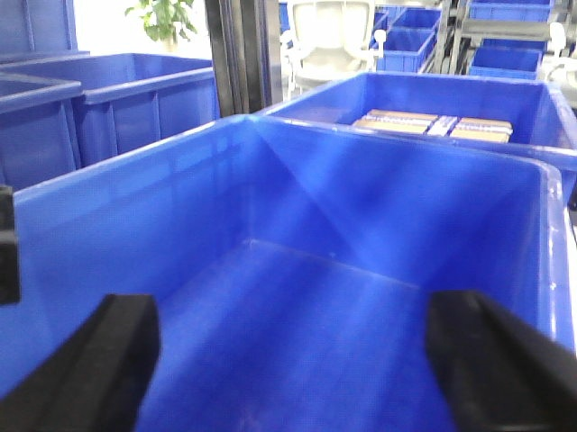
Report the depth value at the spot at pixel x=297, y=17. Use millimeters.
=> It's 2000 millimeters away.
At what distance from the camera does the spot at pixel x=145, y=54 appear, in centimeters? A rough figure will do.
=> 106 centimeters from the camera.
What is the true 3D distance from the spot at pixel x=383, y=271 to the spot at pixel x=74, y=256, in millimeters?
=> Approximately 307 millimeters.
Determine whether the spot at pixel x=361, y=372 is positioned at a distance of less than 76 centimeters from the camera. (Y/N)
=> Y
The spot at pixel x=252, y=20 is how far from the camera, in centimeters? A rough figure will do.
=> The depth is 74 centimeters.
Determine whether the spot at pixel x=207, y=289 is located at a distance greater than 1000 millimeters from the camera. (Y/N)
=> N
